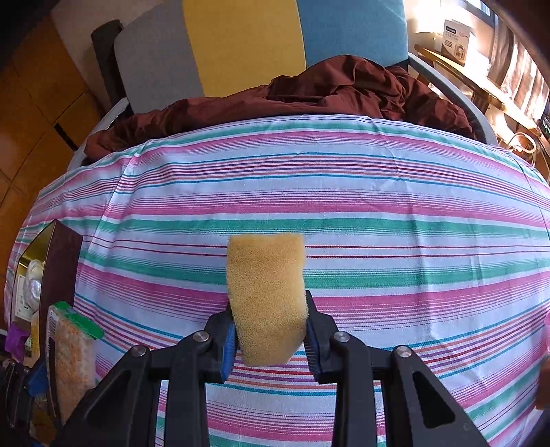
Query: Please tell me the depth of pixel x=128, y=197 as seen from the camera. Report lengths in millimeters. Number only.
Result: 232
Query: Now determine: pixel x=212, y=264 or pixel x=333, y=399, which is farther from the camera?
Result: pixel x=212, y=264
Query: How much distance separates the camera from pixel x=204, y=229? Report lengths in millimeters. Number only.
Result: 179
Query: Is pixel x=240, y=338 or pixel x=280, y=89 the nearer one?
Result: pixel x=240, y=338
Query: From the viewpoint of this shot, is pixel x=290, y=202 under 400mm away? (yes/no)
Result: Yes.
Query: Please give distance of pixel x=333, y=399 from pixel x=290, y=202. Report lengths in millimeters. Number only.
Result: 159
